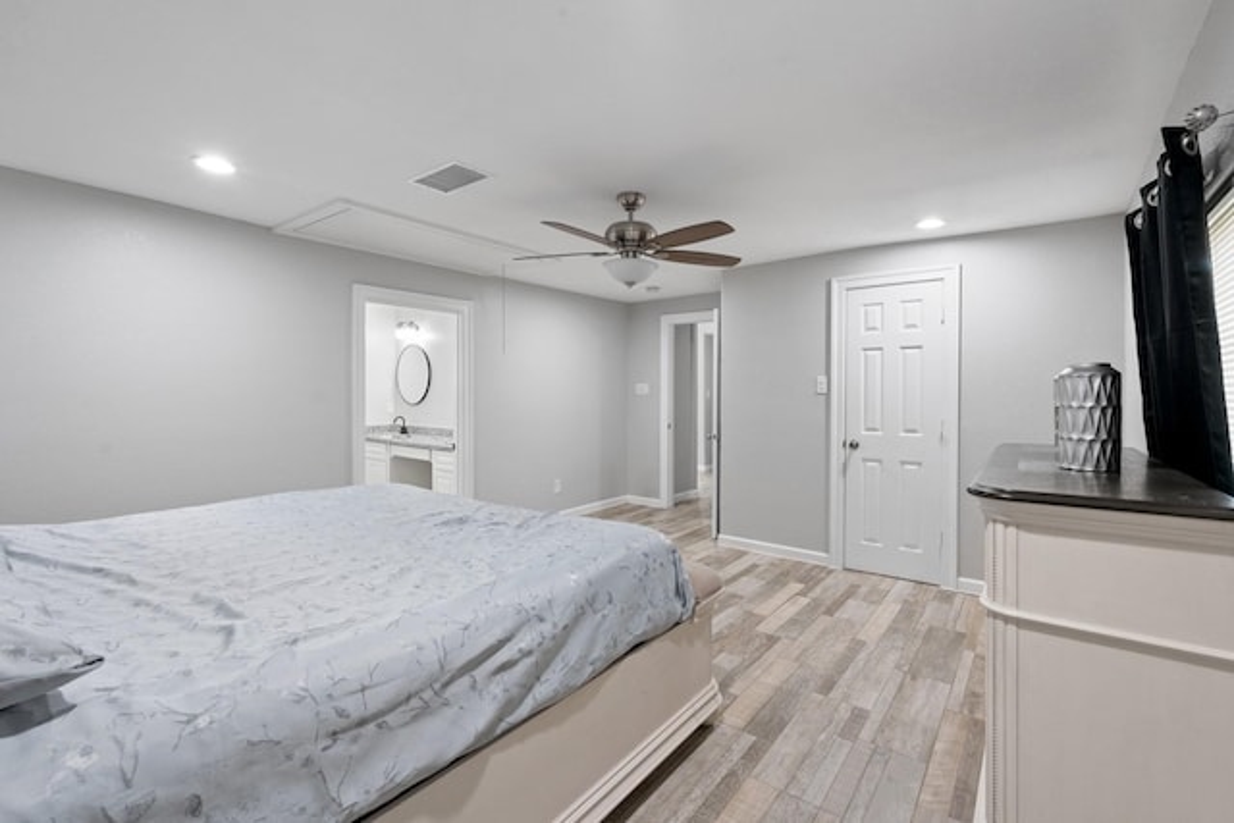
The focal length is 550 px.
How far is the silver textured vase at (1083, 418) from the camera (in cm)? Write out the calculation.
Opposite edges: (1087, 363), (1087, 472)
Physical span: about 28.8 cm
Span in pixels = 472 - 363 = 109 px
Depth = focal length * physical span / span in pixels = 550 * 28.8 / 109 = 145.3 cm
